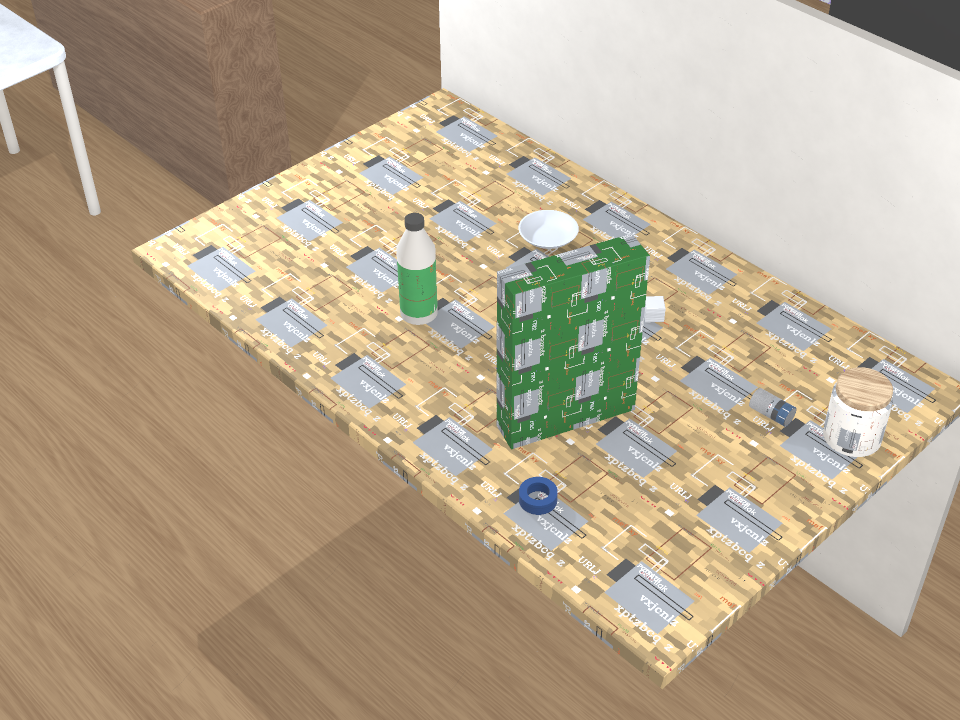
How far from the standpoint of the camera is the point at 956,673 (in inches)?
96.48

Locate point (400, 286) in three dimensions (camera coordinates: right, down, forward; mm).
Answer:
(-125, -115, 2164)

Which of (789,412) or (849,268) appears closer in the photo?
(789,412)

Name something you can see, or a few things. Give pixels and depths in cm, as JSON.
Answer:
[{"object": "battery", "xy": [772, 407], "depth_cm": 201.9}, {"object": "bottle", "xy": [416, 273], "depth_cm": 212.6}]

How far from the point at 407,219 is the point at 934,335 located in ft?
2.691

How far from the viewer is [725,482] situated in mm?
1951

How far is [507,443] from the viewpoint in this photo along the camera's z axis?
2008 mm

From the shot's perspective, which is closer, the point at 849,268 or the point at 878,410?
the point at 878,410

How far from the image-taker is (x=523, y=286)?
180.8 centimetres

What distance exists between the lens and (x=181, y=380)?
9.872 ft

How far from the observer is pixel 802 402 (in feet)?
6.779

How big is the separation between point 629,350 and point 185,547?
1121mm

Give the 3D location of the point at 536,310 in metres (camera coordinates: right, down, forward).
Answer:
(0.075, -0.066, 1.833)

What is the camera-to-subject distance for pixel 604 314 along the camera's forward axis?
74.51 inches

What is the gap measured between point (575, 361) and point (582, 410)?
10.6 centimetres

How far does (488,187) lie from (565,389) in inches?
24.53

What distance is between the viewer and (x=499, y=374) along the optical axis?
6.396 ft

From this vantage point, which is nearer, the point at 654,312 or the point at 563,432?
the point at 563,432
